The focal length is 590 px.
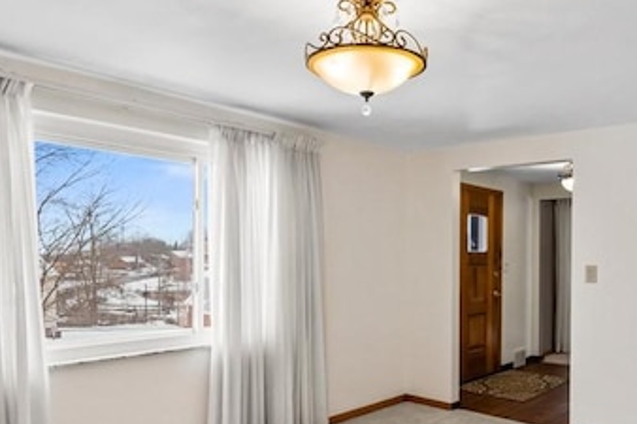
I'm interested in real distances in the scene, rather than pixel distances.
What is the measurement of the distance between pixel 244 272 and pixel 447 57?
196cm

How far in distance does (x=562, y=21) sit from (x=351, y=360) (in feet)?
10.8

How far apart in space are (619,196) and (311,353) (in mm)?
2533

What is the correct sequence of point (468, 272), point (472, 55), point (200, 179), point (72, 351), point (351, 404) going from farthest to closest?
point (468, 272) → point (351, 404) → point (200, 179) → point (72, 351) → point (472, 55)

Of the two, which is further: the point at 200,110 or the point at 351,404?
the point at 351,404

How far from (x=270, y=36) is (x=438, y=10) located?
0.79 m

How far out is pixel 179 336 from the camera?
3.87 m

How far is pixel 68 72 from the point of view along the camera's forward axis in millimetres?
3419

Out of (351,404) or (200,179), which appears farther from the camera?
(351,404)

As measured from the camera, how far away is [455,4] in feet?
7.57

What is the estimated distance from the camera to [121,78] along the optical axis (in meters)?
3.53

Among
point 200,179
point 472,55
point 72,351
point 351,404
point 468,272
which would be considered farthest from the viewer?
point 468,272

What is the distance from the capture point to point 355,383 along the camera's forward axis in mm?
4908

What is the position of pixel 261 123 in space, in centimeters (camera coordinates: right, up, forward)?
(-38, 61, 434)

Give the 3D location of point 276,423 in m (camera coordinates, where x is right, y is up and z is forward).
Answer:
(-0.28, -1.47, 4.06)

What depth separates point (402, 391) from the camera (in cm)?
538

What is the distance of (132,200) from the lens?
3757mm

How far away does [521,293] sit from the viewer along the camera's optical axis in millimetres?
7029

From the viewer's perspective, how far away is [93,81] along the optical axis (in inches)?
138

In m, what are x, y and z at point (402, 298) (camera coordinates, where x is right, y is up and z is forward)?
(0.80, -0.82, 5.41)

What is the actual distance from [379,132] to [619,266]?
207cm

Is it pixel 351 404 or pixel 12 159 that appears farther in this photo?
pixel 351 404

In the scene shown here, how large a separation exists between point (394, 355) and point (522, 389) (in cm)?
151
